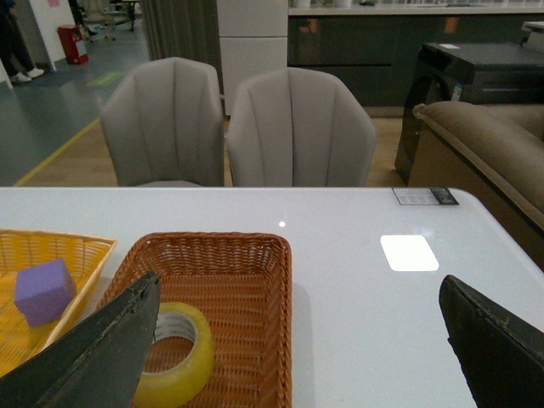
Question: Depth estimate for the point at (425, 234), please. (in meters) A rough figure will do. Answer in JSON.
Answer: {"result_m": 0.69}

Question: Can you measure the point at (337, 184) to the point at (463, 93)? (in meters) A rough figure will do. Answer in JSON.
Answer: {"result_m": 0.97}

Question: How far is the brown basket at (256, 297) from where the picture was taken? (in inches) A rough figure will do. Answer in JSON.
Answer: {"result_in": 20}

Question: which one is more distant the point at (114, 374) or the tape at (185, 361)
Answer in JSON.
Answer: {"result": "tape at (185, 361)"}

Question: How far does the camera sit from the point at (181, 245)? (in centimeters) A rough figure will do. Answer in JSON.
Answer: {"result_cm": 55}

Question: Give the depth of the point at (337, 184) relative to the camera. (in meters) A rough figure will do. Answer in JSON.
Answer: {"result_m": 1.11}

